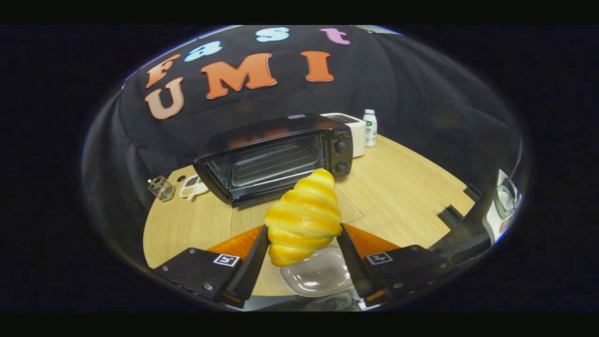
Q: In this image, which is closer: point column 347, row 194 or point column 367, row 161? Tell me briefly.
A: Pretty sure it's point column 347, row 194.
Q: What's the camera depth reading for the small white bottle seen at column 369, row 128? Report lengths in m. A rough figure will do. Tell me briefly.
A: 0.54 m.
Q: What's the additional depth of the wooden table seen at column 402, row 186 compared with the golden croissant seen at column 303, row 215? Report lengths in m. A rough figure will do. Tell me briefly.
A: It's 0.25 m deeper.
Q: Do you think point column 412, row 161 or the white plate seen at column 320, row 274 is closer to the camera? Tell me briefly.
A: The white plate seen at column 320, row 274 is nearer.
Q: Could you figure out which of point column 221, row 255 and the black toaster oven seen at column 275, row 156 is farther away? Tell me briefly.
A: The black toaster oven seen at column 275, row 156.
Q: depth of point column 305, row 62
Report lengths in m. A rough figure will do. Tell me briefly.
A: I'd estimate 0.60 m.
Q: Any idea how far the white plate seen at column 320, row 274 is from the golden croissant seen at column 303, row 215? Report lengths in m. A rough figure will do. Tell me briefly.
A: Around 0.18 m, point to point.
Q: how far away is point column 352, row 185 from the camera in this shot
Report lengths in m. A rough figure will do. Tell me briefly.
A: 0.40 m or so.
